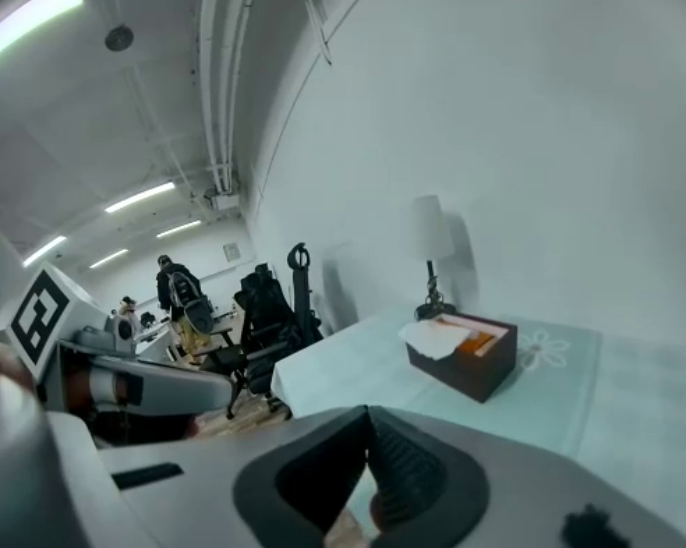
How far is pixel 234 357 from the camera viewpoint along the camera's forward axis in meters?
1.660

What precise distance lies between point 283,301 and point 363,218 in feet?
4.685

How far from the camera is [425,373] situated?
0.403 meters

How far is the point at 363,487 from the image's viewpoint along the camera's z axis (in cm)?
20.5

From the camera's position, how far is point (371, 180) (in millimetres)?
928

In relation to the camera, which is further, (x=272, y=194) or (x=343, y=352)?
(x=272, y=194)

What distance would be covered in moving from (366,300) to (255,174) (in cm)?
274.6

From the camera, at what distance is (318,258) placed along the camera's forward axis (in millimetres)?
1742

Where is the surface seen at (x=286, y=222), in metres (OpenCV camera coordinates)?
(-0.600, -0.550, 2.233)

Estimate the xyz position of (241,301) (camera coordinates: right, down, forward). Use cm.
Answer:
(-96.8, 24.8, 193.5)

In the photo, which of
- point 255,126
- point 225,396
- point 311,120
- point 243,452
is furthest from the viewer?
point 255,126

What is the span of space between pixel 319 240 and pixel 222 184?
10.143 feet

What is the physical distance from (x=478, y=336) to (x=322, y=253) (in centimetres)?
138.9

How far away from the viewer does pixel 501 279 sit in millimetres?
514

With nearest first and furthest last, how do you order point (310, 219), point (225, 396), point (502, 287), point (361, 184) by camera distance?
point (225, 396) → point (502, 287) → point (361, 184) → point (310, 219)

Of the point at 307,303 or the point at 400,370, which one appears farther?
the point at 307,303

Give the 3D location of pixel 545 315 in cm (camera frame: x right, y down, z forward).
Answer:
(53.6, 9.6, 40.3)

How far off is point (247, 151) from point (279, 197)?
5.453ft

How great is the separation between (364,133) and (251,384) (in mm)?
1477

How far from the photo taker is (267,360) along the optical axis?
1.229m

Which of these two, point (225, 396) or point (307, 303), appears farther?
point (307, 303)

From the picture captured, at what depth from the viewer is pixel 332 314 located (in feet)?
6.025

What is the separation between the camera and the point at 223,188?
3.693m
